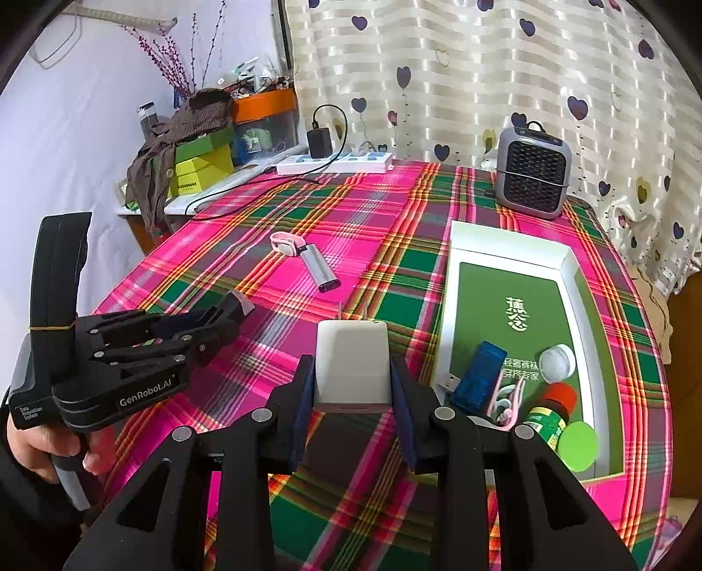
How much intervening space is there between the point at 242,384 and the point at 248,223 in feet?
0.923

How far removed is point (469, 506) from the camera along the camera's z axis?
0.042 meters

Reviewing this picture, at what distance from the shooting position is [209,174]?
0.598m

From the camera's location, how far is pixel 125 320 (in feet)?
0.494

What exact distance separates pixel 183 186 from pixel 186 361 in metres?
0.689

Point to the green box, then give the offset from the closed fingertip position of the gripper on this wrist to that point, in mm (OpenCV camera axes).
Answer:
[452,316], offset (87, -18, 89)

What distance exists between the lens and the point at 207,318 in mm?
192

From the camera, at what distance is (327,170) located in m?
0.527

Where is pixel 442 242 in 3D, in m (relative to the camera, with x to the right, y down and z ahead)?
(0.111, -0.062, 0.304)

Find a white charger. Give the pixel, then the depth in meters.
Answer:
(352, 360), 0.113 meters

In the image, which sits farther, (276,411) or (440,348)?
(440,348)

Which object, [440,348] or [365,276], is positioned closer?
[440,348]

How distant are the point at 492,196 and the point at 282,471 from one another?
18.63 inches

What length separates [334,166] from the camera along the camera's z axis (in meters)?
0.516

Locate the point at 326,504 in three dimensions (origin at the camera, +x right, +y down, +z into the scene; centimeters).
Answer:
(-1.4, 12.7, 12.7)

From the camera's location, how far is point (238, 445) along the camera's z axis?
6.2 centimetres

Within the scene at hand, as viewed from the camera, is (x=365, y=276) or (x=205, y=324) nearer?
(x=205, y=324)

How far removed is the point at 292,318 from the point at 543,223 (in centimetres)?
37.9

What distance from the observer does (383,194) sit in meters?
0.413
